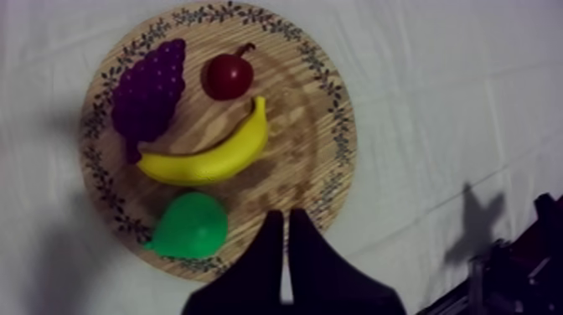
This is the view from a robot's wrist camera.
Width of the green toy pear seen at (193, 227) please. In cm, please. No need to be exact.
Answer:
7cm
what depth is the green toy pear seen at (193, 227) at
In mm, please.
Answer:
296mm
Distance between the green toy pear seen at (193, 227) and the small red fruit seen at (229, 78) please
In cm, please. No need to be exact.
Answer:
15cm
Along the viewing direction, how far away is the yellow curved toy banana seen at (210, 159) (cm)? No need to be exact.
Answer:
33cm
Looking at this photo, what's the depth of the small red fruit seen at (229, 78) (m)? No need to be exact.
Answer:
0.32m
